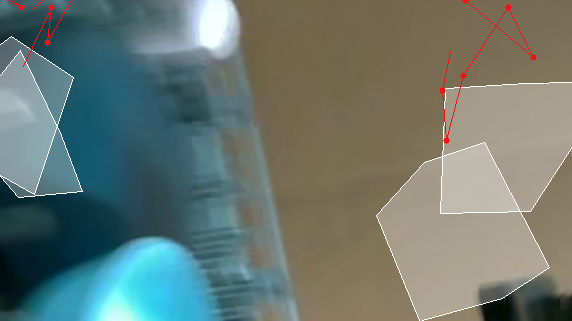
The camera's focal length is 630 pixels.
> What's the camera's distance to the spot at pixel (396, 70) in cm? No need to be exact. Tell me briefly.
Close to 74 cm.
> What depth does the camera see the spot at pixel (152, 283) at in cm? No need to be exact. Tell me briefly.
Depth: 29 cm.
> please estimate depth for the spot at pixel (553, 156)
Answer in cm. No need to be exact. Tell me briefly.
Approximately 73 cm.
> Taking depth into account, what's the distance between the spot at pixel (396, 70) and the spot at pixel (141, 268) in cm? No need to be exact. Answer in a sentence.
I'd say 52 cm.
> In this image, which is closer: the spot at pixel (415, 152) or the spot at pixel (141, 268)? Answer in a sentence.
The spot at pixel (141, 268) is closer to the camera.
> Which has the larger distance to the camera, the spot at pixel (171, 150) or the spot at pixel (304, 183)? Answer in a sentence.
The spot at pixel (304, 183) is deeper.
